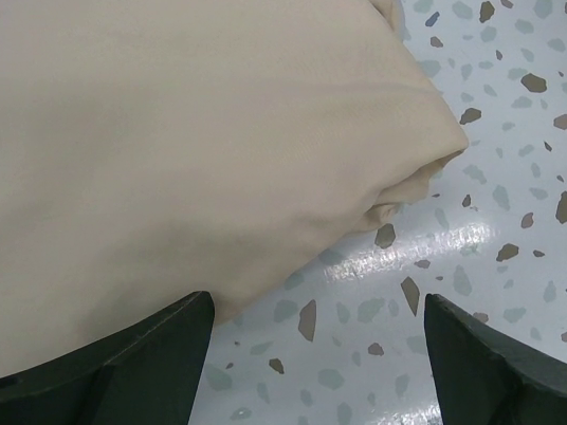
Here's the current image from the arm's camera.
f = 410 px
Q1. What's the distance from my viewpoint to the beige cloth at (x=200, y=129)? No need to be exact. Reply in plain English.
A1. The camera is 148 millimetres from the beige cloth at (x=200, y=129).

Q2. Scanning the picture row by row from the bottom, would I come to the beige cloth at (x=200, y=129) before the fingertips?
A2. No.

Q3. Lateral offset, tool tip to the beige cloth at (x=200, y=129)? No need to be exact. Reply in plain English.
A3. 42 millimetres to the left or so.

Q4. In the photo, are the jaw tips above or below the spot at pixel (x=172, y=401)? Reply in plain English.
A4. The jaw tips appear above the spot at pixel (x=172, y=401) in the photo.

